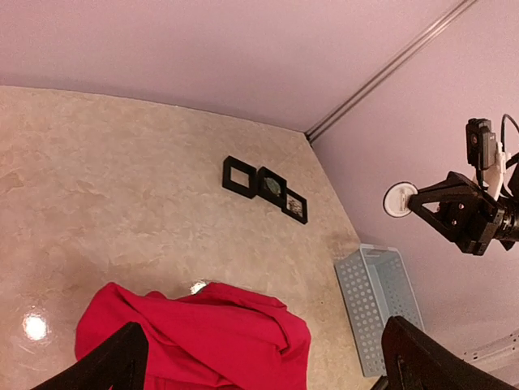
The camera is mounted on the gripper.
Is the white disc leftward or rightward of the gripper? Format: JSON Answer: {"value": "right"}
The red garment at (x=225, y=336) — left of the gripper or not? Format: JSON Answer: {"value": true}
Checking: how far is the white disc from my camera right now, in centimeters? A rough figure will do. Format: JSON Answer: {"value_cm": 28}
Is the gripper going to be short of the red garment even after moving 8 cm in the direction it points? Format: JSON Answer: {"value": true}
